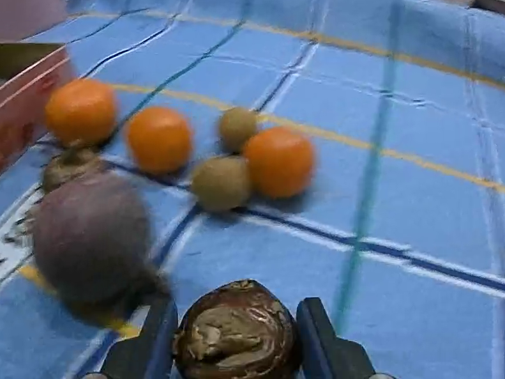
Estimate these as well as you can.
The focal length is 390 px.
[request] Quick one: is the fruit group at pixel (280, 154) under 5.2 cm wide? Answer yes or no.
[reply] Yes.
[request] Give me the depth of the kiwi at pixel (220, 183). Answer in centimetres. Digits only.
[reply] 18
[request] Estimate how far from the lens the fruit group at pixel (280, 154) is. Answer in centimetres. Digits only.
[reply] 18
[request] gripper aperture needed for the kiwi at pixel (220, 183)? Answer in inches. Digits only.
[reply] 1
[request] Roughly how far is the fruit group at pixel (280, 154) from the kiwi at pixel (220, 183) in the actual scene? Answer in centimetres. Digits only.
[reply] 3
